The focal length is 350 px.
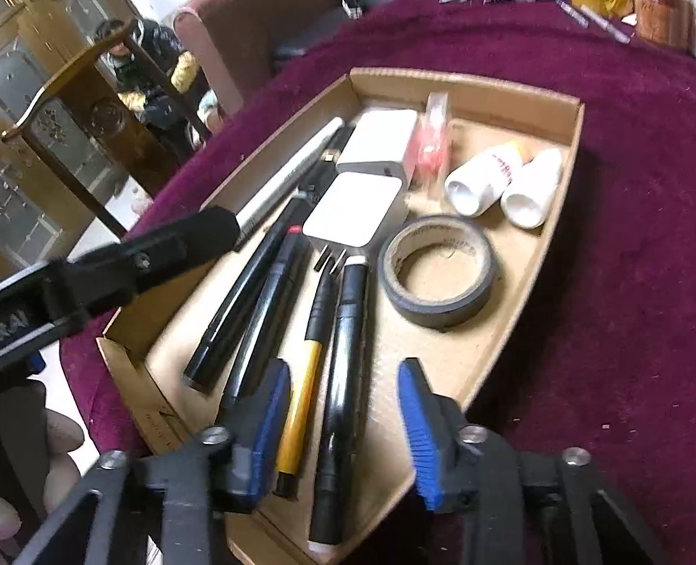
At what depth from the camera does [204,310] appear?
22.0cm

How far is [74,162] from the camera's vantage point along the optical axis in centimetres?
204.1

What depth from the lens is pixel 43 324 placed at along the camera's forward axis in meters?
0.058

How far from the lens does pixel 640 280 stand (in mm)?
134

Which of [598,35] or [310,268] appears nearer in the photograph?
[310,268]

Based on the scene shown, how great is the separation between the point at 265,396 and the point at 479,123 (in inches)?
9.17

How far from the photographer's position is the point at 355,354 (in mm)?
155

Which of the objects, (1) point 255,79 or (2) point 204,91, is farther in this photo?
(2) point 204,91

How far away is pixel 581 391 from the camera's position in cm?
12.3

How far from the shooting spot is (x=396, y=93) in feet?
0.834

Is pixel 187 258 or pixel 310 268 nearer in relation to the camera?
pixel 187 258

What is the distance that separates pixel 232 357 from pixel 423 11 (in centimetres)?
52.8

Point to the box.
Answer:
[573, 142]

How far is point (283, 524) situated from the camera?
0.433 feet

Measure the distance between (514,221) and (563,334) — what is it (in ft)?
0.213

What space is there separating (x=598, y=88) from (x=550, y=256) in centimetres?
19.9

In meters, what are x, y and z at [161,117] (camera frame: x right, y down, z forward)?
(-0.849, -0.749, 1.314)

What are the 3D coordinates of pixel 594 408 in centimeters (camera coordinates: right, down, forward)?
(10.6, 5.5, 11.7)
